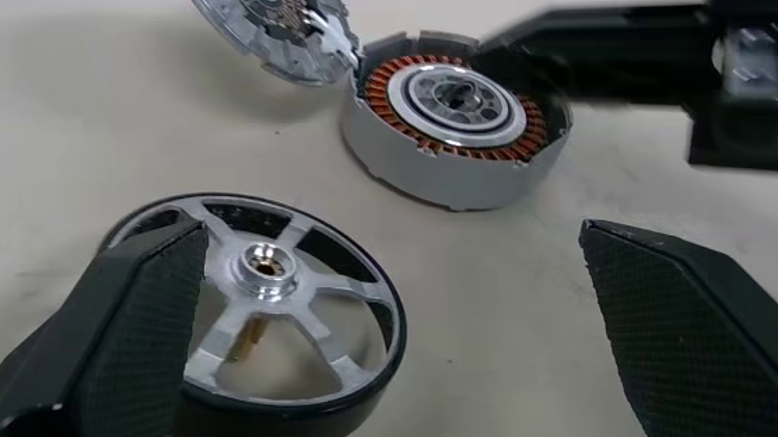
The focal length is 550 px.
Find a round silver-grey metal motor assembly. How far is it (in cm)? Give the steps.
Pixel: (463, 142)
Endpoints: (357, 74), (547, 169)
Size in the image = √((547 − 357)² + (169 − 74)²) = 212 px
True size ≈ 8.5 cm
Depth = focal length × true size ÷ size in the image = 550 × 8.5 ÷ 212 = 22.1 cm
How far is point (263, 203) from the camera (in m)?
0.171
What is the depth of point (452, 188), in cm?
19.9
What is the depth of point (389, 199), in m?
0.207
